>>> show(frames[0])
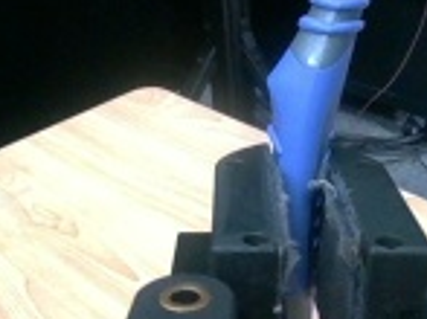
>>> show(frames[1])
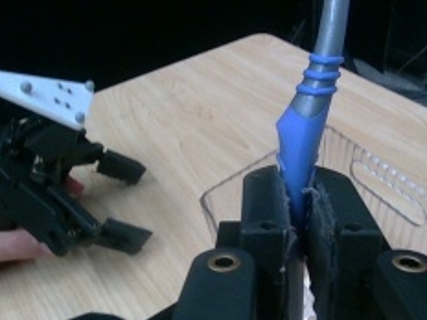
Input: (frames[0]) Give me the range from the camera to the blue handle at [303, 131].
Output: 9.7 centimetres
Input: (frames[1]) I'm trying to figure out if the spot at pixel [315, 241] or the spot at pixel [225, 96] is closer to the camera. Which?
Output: the spot at pixel [315, 241]
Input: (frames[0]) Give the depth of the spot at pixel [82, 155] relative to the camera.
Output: 56.0 centimetres
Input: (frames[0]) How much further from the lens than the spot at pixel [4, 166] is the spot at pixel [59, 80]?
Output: 48.2 centimetres
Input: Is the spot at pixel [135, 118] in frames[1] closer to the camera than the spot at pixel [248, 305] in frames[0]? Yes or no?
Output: no
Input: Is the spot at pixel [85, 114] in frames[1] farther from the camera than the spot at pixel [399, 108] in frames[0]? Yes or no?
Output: no
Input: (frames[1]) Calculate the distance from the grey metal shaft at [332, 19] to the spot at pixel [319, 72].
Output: 1.2 centimetres
